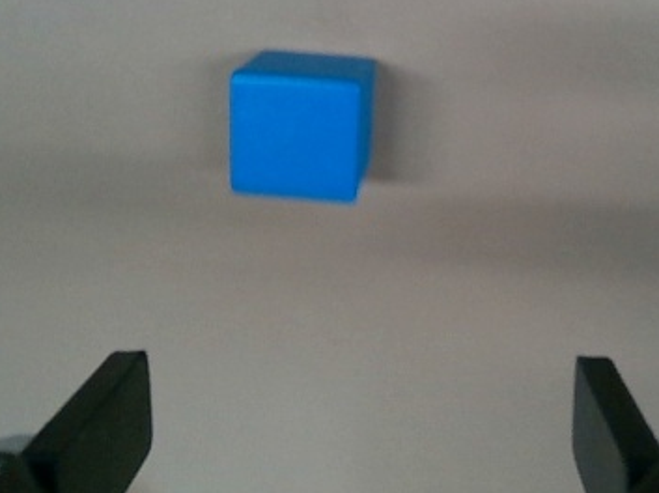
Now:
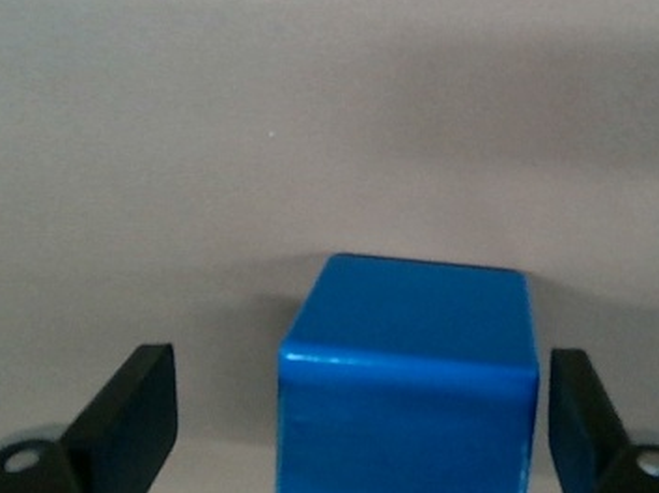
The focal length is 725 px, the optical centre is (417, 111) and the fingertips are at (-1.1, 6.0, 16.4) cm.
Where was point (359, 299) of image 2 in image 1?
[275, 63]
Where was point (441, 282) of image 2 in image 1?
[323, 60]
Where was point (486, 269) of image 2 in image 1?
[351, 58]
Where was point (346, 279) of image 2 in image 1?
[268, 57]
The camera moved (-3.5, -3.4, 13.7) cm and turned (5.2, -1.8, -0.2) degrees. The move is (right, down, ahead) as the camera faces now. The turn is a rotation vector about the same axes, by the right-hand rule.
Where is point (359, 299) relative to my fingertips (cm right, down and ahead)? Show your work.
In image 1: (275, 63)
Lens distortion: small
With the camera's turn undone = (275, 63) rotated by (-5.2, 1.8, 0.2) degrees = (299, 129)
Disparity in y = 129 - 299 = -170 px
Pixels from centre = 129 - 111 = 18 px
Depth = (focal length · move down - pixels from centre · move ahead) / disparity = (725 · (-3.4) - 18 · 13.7) / (-170) = (-2465 - 246.6) / (-170) = -2711.6 / (-170) = 16.0 cm
Right of the camera = (x - centre x) · depth / focal length = (359 - 417) · 16.0 / 725 = -1.3 cm
Down from the camera = (y - centre y) · depth / focal length = (299 - 111) · 16.0 / 725 = 4.1 cm
From the fingertips = (right, down, depth) - fingertips = (-1.3, 4.1, 16.0) - (-1.1, 6.0, 16.4) = (-0.2, -1.9, -0.4) cm
Is that point where the fingertips would close? no
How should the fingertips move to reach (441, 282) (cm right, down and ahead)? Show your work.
In image 1: (323, 60)
Lens distortion: small
With the camera's turn undone = (323, 60) rotated by (-5.2, 1.8, 0.2) degrees = (346, 126)
Disparity in y = 126 - 282 = -156 px
Pixels from centre = 126 - 111 = 15 px
Depth = (focal length · move down - pixels from centre · move ahead) / disparity = (725 · (-3.4) - 15 · 13.7) / (-156) = (-2465 - 205.5) / (-156) = -2670.5 / (-156) = 17.1 cm
Right of the camera = (x - centre x) · depth / focal length = (441 - 417) · 17.1 / 725 = 0.6 cm
Down from the camera = (y - centre y) · depth / focal length = (282 - 111) · 17.1 / 725 = 4.0 cm
From the fingertips = (right, down, depth) - fingertips = (0.6, 4.0, 17.1) - (-1.1, 6.0, 16.4) = (1.7, -2.0, 0.7) cm
Is that point where the fingertips would close? maybe
